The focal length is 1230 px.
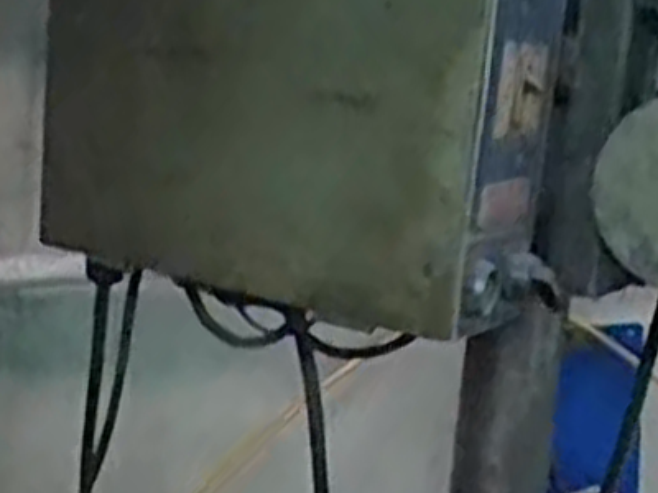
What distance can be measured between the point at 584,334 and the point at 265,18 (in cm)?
84.6

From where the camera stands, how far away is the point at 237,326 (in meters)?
0.843

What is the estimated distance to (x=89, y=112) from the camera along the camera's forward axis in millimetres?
760

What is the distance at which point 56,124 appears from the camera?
778 mm

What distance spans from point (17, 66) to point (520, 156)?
508 mm

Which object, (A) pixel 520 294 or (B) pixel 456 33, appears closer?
(B) pixel 456 33

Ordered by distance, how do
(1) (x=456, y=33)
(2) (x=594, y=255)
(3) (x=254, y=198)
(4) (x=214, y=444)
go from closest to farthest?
1. (1) (x=456, y=33)
2. (3) (x=254, y=198)
3. (2) (x=594, y=255)
4. (4) (x=214, y=444)

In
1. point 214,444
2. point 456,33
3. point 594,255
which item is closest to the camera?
point 456,33

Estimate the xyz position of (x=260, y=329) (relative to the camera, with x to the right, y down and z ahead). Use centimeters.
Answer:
(-4.6, 5.6, 83.4)

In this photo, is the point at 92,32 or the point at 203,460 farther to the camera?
the point at 203,460

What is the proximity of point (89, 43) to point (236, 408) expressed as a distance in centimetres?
62.4

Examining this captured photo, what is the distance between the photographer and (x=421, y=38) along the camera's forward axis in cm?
64.6

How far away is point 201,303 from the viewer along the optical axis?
33.50 inches

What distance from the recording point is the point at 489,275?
0.675m

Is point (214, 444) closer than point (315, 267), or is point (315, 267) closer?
point (315, 267)

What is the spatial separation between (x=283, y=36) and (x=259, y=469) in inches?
29.80

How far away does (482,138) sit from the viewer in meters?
0.659

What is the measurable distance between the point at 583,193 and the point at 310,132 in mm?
200

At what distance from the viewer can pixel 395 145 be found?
2.134 ft

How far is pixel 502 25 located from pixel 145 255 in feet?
0.886

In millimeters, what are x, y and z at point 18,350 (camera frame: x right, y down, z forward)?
(-309, 104, 1210)

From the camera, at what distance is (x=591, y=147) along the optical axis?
783mm

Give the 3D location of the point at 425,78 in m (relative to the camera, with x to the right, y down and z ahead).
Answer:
(0.050, -0.088, 0.646)
